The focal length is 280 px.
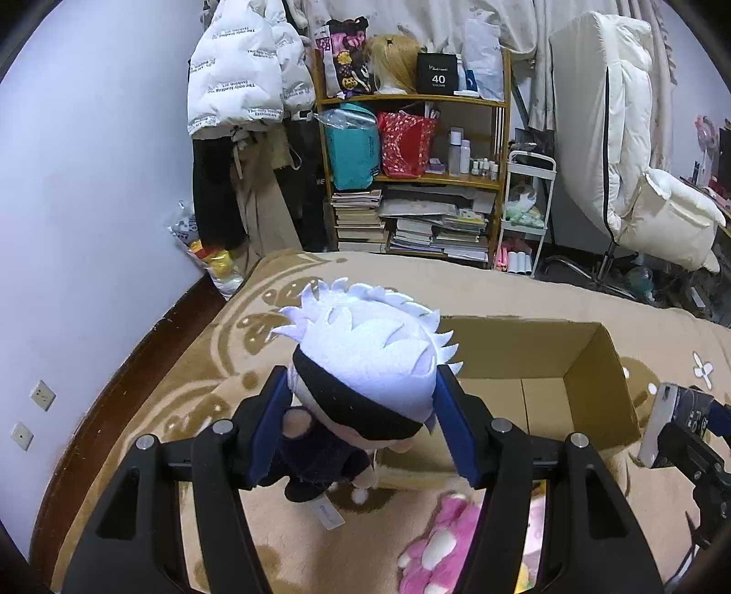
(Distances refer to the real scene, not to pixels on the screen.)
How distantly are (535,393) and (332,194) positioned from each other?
0.996 meters

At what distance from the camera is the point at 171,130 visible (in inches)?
32.48

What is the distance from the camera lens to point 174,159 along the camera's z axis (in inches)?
34.93

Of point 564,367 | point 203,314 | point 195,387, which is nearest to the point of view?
point 564,367

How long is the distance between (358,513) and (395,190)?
109.7 centimetres

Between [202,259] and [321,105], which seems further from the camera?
[202,259]

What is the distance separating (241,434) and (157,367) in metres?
1.256

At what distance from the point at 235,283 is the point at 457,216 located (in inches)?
38.66

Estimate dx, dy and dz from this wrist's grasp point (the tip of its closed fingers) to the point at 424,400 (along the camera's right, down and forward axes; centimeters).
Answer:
(2.5, 0.5, -2.7)

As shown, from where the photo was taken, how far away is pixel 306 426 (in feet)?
0.334

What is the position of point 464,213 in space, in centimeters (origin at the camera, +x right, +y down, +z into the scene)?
(42.4, -35.0, 107.6)

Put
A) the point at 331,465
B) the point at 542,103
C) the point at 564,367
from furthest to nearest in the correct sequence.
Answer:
the point at 542,103 → the point at 564,367 → the point at 331,465

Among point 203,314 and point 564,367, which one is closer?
point 564,367

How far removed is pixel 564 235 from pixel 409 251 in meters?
0.863

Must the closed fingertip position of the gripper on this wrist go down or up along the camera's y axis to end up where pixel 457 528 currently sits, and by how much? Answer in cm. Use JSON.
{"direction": "down", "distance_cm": 15.4}

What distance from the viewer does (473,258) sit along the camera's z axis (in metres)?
1.124

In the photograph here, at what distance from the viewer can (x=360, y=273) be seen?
53.3 cm

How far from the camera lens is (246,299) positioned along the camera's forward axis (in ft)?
1.688

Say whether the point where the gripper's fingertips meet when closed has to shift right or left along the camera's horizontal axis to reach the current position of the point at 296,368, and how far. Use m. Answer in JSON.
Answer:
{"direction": "left", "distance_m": 0.025}

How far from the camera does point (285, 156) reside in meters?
0.993

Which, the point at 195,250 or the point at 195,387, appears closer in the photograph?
the point at 195,387

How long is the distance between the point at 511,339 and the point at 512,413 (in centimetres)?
9.8

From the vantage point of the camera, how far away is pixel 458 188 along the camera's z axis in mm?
1026

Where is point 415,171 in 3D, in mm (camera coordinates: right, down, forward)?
(203, -478, 976)

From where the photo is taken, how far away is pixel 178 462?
0.192ft

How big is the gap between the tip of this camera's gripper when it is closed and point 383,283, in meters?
0.378

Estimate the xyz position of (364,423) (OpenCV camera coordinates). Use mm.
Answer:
(1, 47, 98)
